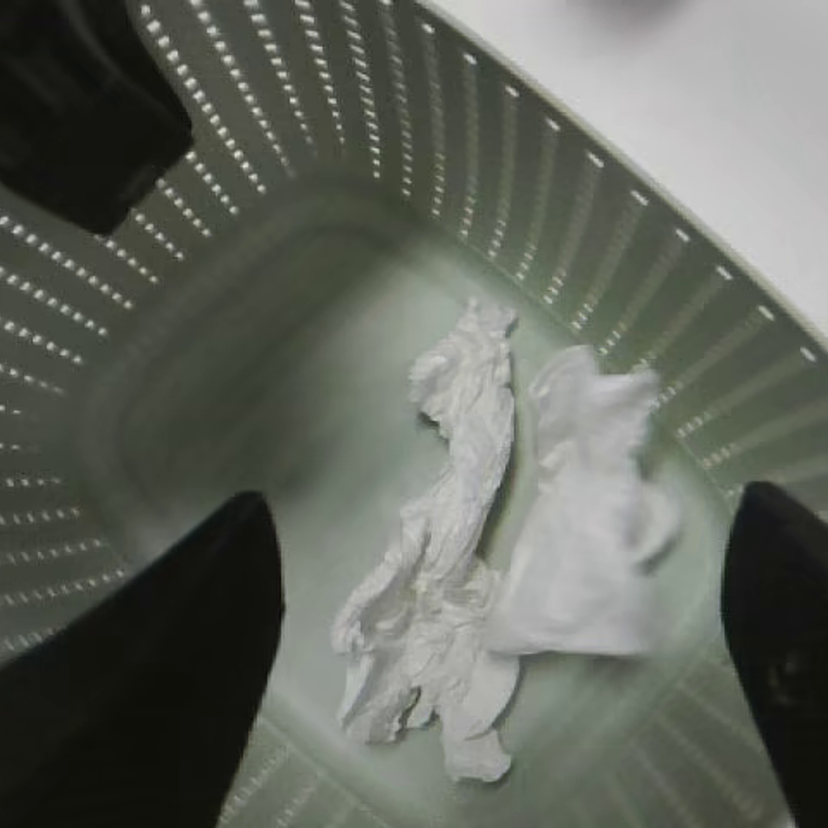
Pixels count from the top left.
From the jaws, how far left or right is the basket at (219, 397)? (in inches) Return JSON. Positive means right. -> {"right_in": -3.4}
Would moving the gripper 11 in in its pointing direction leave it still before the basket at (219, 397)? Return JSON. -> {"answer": false}
